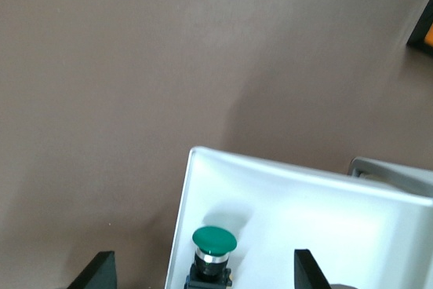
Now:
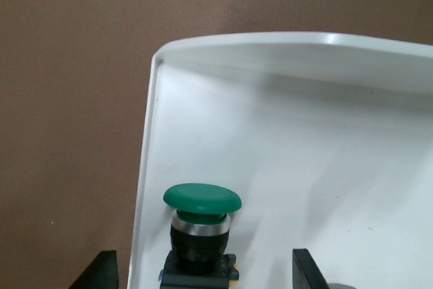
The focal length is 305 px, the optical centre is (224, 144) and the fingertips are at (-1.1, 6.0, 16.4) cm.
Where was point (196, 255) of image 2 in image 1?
[209, 272]
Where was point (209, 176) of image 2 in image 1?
[219, 222]
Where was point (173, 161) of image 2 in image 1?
[197, 208]
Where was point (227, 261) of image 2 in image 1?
[225, 273]
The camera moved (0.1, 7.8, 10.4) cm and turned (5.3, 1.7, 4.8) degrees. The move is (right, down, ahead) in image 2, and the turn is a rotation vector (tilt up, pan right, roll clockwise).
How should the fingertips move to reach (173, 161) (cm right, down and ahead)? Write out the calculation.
Match in image 1: (197, 208)
Lens distortion: small
With the camera's turn undone = (197, 208) rotated by (-5.3, -1.7, -4.8) degrees = (194, 241)
Disparity in y = 241 - 161 = 80 px
Pixels from centre = 241 - 144 = 97 px
Depth = (focal length * move down - pixels from centre * move ahead) / disparity = (305 * 7.8 - 97 * 10.4) / 80 = (2379 - 1008.8) / 80 = 1370.2 / 80 = 17.1 cm
Right of the camera = (x - centre x) * depth / focal length = (173 - 224) * 17.1 / 305 = -2.9 cm
Down from the camera = (y - centre y) * depth / focal length = (161 - 144) * 17.1 / 305 = 1.0 cm
Offset = (right, down, depth) - fingertips = (-2.9, 1.0, 17.1) - (-1.1, 6.0, 16.4) = (-1.8, -5.0, 0.7) cm
Between the fingers? no
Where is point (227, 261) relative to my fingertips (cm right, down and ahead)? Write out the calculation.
Match in image 1: (225, 273)
Lens distortion: small
With the camera's turn undone = (225, 273) rotated by (-5.3, -1.7, -4.8) degrees = (228, 307)
Disparity in y = 307 - 261 = 46 px
Pixels from centre = 307 - 144 = 163 px
Depth = (focal length * move down - pixels from centre * move ahead) / disparity = (305 * 7.8 - 163 * 10.4) / 46 = (2379 - 1695.2) / 46 = 683.8 / 46 = 14.9 cm
Right of the camera = (x - centre x) * depth / focal length = (227 - 224) * 14.9 / 305 = 0.1 cm
Down from the camera = (y - centre y) * depth / focal length = (261 - 144) * 14.9 / 305 = 5.7 cm
Offset = (right, down, depth) - fingertips = (0.1, 5.7, 14.9) - (-1.1, 6.0, 16.4) = (1.2, -0.3, -1.5) cm
Between the fingers? yes
